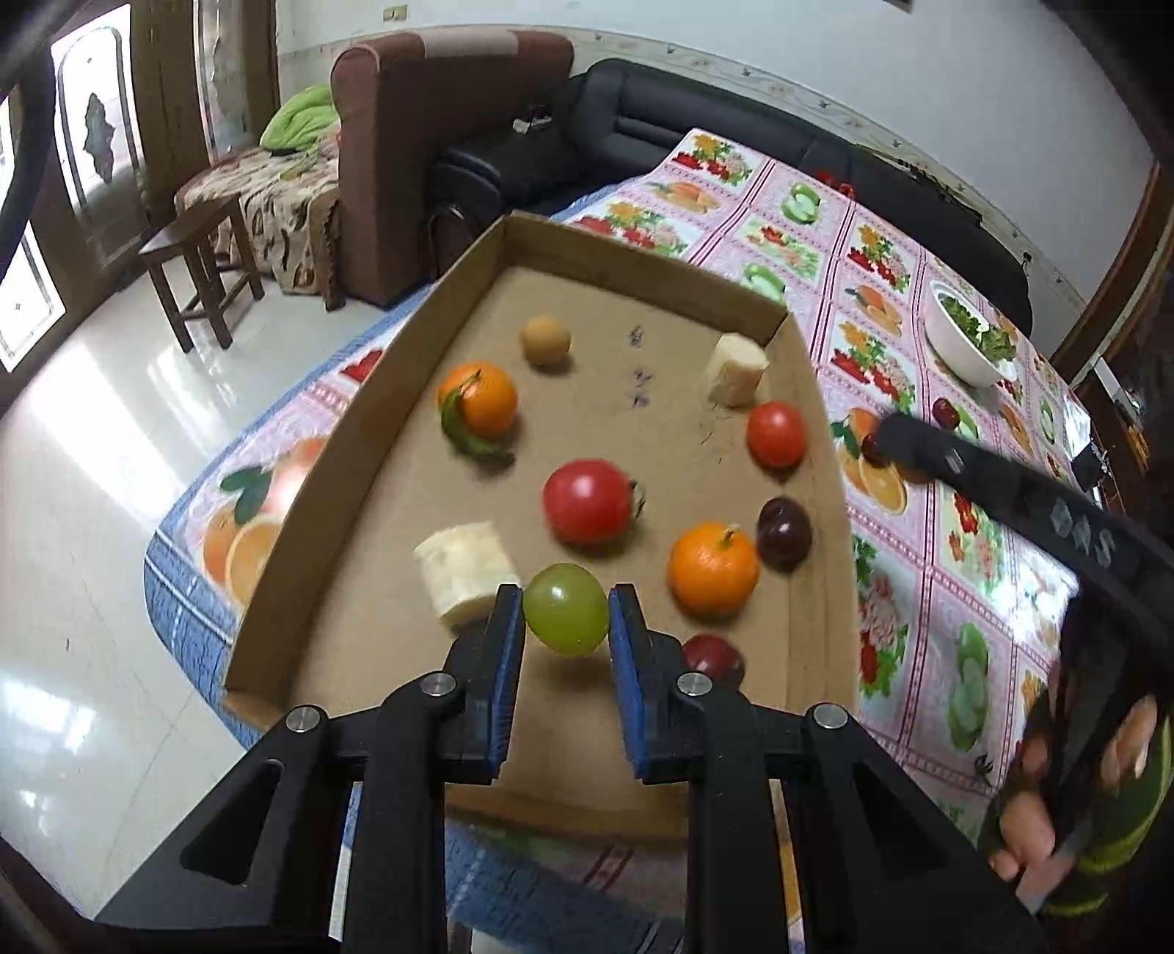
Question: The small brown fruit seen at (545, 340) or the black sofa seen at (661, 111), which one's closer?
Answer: the small brown fruit

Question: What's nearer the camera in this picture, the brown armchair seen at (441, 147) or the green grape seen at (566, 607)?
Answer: the green grape

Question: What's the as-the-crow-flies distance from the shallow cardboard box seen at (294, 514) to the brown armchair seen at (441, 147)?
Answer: 140.3 centimetres

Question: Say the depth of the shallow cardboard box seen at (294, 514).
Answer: 13.0 centimetres

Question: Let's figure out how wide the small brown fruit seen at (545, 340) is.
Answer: 2.6 centimetres

